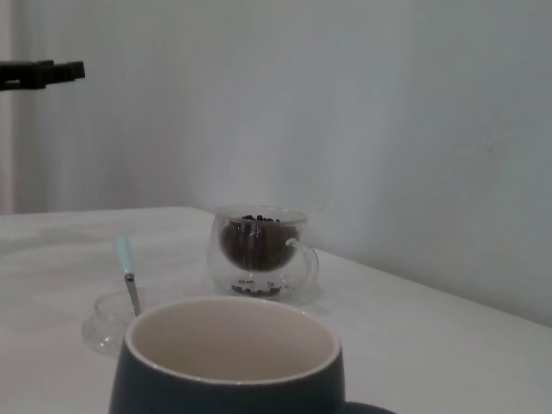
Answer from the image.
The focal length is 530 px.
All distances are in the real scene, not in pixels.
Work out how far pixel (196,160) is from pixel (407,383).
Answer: 61.4 centimetres.
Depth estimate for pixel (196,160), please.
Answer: 89.1 centimetres.
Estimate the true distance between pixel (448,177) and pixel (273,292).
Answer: 22.7 centimetres.
